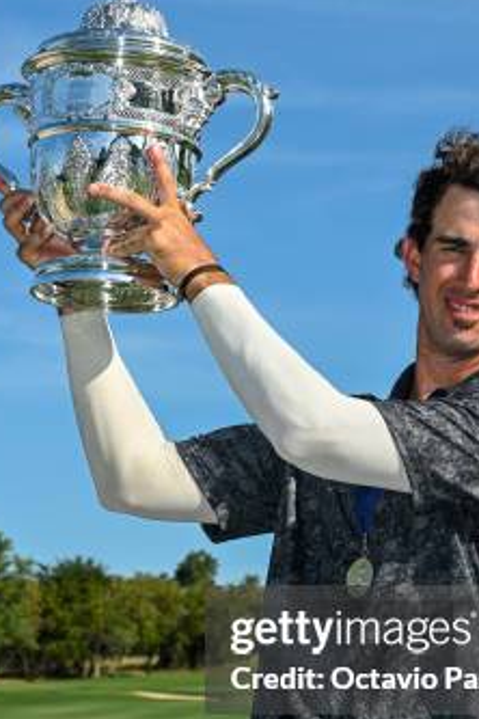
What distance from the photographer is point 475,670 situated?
9.73 ft

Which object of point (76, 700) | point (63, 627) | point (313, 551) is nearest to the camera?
point (313, 551)

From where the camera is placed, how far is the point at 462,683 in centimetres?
294

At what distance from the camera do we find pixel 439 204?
3.23m

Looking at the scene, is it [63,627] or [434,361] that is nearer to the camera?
[434,361]

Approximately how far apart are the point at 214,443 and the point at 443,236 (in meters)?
0.57

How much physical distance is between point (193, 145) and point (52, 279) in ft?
1.09

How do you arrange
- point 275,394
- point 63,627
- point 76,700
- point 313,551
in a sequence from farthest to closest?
point 63,627, point 76,700, point 313,551, point 275,394

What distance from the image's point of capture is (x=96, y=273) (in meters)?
3.15

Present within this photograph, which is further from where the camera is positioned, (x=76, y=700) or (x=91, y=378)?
(x=76, y=700)

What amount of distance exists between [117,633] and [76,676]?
4.53 metres

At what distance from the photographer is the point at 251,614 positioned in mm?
4194

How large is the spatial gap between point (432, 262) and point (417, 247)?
18cm

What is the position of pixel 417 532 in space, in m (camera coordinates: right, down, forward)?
(0.29, 0.28, 3.05)

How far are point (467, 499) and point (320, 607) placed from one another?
1.09ft

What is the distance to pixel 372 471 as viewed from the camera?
2.85 m

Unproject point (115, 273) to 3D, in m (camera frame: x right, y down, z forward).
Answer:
(-0.21, -0.14, 3.14)

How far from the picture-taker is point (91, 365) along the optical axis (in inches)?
128

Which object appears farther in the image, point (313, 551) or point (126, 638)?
point (126, 638)

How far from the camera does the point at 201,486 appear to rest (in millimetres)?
3330

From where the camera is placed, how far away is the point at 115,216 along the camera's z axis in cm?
306

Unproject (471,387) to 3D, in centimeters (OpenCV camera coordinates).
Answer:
(39, 5, 311)

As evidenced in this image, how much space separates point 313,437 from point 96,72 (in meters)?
0.84
